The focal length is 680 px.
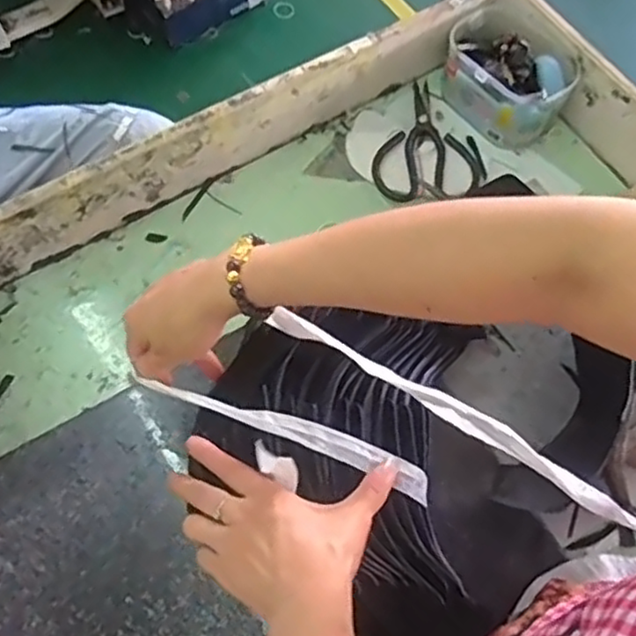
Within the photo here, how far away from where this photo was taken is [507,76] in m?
0.70

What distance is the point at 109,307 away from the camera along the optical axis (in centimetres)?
65.2

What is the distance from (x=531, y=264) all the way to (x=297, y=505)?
224 millimetres

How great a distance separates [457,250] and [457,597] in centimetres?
27.4

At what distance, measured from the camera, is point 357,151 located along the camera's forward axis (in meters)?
0.72

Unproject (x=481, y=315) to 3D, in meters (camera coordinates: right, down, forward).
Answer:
(0.087, -0.001, 0.366)

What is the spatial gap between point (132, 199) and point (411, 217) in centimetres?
39.8

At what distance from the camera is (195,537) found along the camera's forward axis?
45.6cm

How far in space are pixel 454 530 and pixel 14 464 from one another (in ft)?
1.20

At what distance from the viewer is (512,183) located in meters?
0.60

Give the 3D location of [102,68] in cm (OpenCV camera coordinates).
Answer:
(-54.9, -63.6, 172.4)

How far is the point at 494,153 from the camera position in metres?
0.73

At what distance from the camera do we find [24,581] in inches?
20.71

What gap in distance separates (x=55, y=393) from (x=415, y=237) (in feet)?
1.34

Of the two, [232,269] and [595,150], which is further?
[595,150]

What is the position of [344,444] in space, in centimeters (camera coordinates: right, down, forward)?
(1.9, 9.0, 48.6)

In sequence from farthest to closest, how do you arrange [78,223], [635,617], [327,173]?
[327,173], [78,223], [635,617]

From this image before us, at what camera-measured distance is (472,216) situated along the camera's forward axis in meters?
0.33

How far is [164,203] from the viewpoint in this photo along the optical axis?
27.73 inches

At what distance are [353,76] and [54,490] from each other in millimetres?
489

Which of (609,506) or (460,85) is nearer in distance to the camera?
(609,506)

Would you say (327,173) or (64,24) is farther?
(64,24)

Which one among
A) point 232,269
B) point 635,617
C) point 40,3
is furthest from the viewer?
point 40,3
